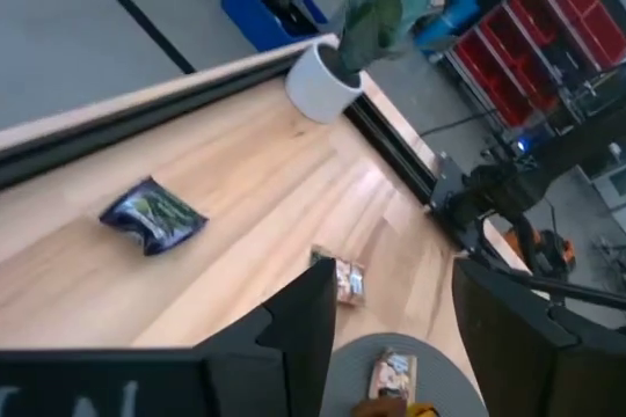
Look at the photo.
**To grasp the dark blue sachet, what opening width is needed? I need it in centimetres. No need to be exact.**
6 cm

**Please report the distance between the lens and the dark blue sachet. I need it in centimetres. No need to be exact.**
30 cm

